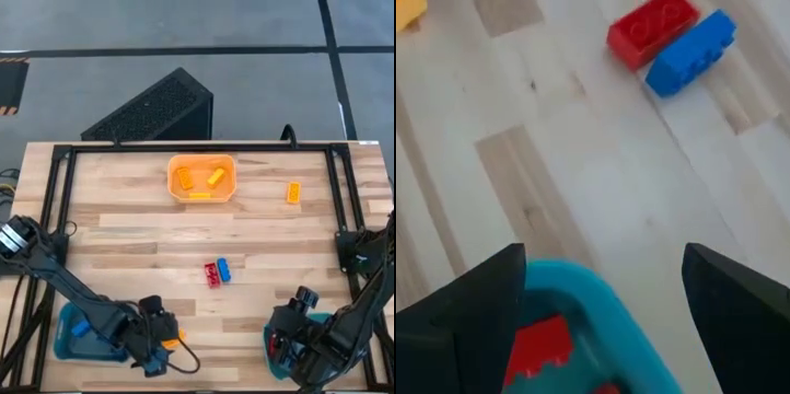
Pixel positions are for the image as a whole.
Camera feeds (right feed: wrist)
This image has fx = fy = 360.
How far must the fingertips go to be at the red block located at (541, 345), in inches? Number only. 4.0
